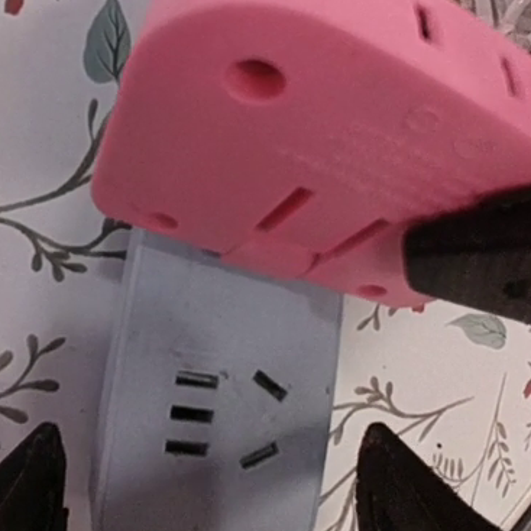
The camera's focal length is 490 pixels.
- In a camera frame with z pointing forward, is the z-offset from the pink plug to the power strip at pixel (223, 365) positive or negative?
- positive
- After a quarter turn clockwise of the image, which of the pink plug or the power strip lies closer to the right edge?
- the pink plug
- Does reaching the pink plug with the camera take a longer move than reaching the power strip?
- no
